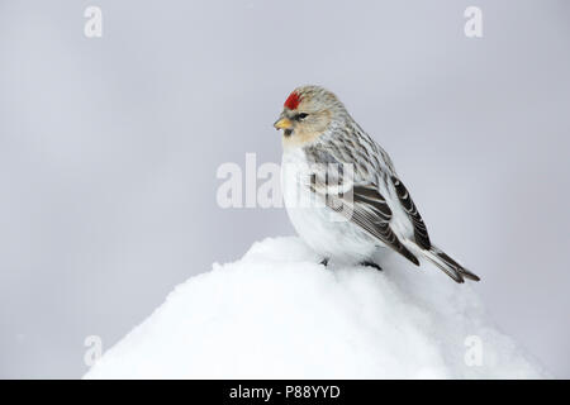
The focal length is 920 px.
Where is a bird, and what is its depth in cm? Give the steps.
Location: (347, 189)
Edge pixels: (284, 103), (459, 282)
Size in the image = √((459 - 284)² + (282 - 103)²) = 250 px
Physical size ≈ 11.7 cm
Distance = focal length · physical size / size in the image = 920 · 11.7 / 250 = 43.1 cm
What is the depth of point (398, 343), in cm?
35.4
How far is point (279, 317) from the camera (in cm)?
35.7
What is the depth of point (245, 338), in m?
0.349
